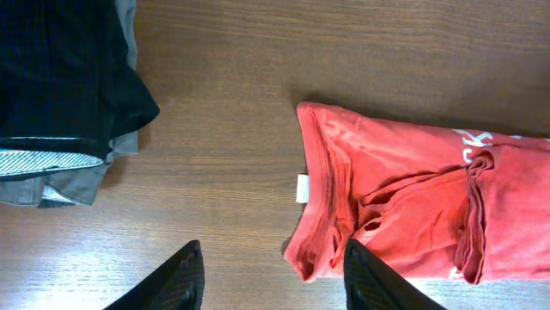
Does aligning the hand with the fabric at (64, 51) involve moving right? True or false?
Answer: False
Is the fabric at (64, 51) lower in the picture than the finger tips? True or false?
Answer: False.
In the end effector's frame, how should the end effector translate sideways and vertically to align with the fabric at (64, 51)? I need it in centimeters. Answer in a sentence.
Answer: In the gripper frame, pointing the fingers straight at the fabric at (64, 51) calls for a shift of 15.5 centimetres left and 5.2 centimetres up.
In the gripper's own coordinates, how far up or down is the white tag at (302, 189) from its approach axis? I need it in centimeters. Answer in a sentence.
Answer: The up/down offset of the white tag at (302, 189) from the tool axis, in the gripper's own frame, is 11.2 centimetres down.
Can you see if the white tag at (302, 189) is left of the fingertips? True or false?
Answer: False
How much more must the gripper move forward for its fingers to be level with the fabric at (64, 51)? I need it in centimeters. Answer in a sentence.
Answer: In the pointing direction, the distance still to close between the jaws and the fabric at (64, 51) is 14.4 centimetres.
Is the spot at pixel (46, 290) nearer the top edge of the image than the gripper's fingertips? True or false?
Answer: False.
